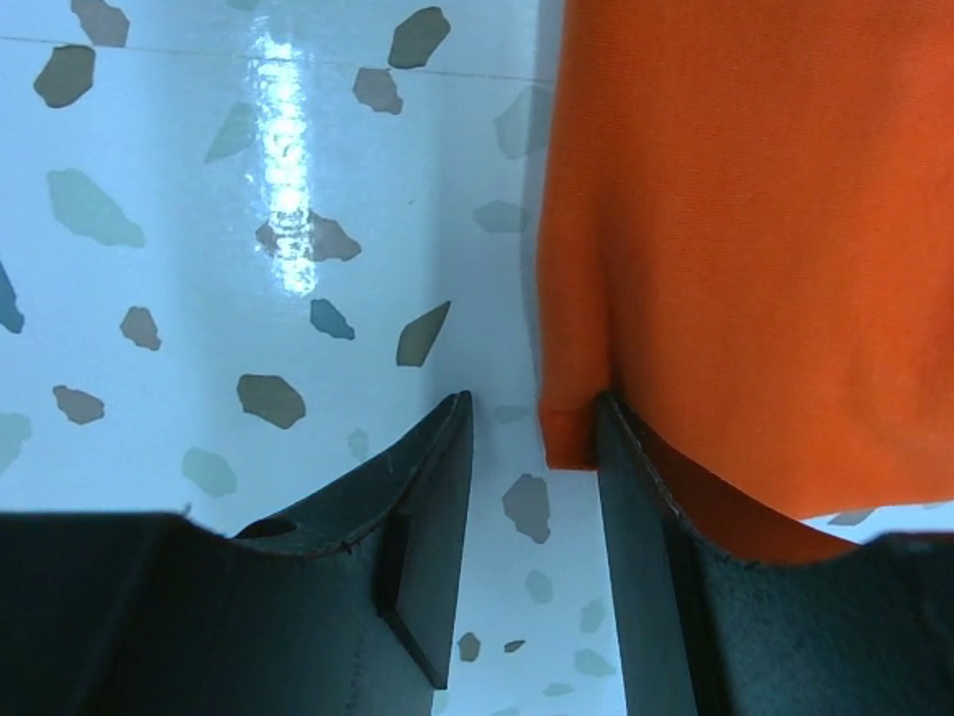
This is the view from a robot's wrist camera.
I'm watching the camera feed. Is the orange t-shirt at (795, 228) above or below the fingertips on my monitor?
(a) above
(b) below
(a)

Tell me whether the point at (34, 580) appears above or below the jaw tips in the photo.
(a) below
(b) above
(a)

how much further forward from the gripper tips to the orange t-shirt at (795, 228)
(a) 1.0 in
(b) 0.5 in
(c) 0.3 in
(a)

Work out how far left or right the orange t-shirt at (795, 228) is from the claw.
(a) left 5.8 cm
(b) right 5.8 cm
(b)

